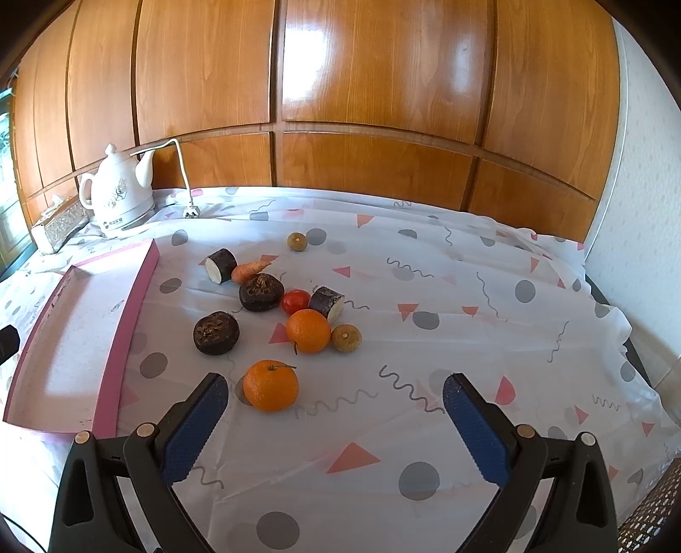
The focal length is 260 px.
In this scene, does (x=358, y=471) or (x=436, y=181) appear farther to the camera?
(x=436, y=181)

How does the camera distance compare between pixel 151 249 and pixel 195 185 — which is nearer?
pixel 151 249

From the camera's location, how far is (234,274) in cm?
27.0

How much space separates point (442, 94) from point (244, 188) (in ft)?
1.313

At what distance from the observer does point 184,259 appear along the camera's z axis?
308 mm

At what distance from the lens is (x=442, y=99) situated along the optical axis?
31.8 cm

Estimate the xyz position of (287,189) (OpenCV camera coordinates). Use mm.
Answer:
(-88, -197, 449)

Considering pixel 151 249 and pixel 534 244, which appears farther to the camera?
pixel 534 244

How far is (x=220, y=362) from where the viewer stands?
0.201m

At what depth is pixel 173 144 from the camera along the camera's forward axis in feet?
1.346

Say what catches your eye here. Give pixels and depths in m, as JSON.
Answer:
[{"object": "tablecloth", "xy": [426, 298], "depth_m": 0.283}]

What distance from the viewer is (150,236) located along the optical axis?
0.327 metres

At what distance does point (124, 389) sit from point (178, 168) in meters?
0.484

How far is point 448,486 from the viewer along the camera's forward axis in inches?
5.11

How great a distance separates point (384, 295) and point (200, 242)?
0.883ft

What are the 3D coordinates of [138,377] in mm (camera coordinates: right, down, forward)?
(-172, 71, 173)

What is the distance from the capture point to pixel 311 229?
0.364 meters

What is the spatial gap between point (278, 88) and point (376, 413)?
0.497 m
